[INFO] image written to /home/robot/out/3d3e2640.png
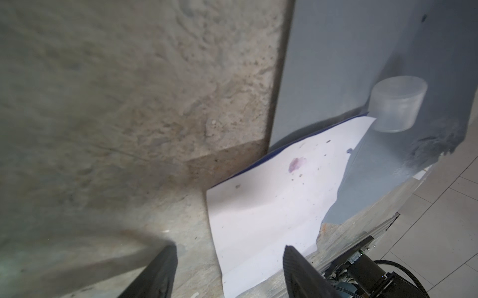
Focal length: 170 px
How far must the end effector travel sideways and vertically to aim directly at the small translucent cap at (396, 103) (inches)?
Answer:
3.9 inches to the right, 2.8 inches up
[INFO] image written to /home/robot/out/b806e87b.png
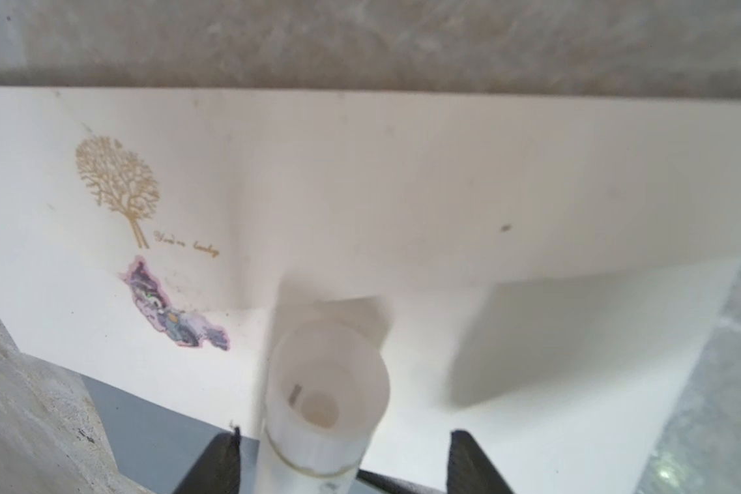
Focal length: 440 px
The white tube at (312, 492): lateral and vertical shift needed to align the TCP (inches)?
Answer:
0.1 inches to the left, 0.4 inches down
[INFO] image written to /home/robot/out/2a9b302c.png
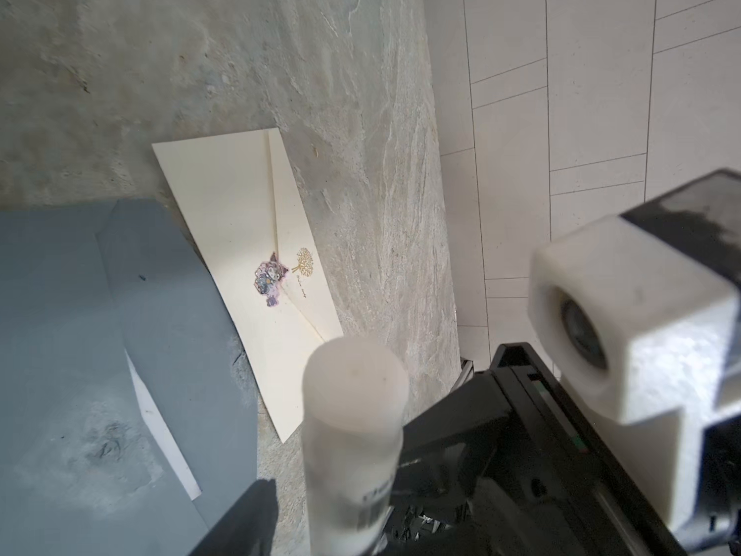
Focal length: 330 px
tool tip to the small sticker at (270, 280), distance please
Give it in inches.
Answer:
8.1 inches
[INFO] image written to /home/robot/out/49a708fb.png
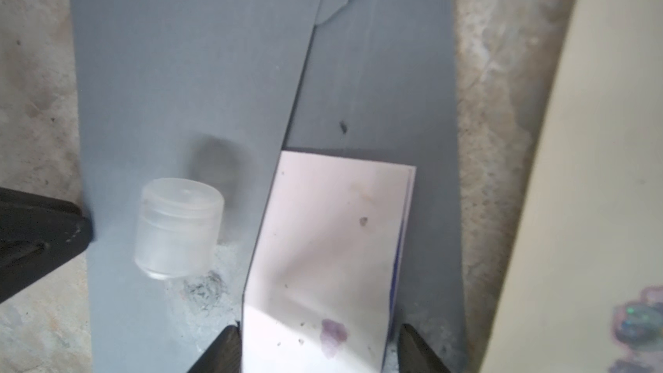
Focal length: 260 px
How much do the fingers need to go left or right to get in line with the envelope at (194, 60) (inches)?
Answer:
1.6 inches to the left
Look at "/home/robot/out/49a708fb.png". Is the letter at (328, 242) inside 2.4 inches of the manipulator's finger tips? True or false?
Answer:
true
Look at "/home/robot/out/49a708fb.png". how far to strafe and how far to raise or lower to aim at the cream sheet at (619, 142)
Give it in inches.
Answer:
3.1 inches to the right, 2.7 inches up
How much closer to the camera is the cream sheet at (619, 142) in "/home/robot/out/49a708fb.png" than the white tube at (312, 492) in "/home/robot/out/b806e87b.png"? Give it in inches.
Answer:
1.2 inches
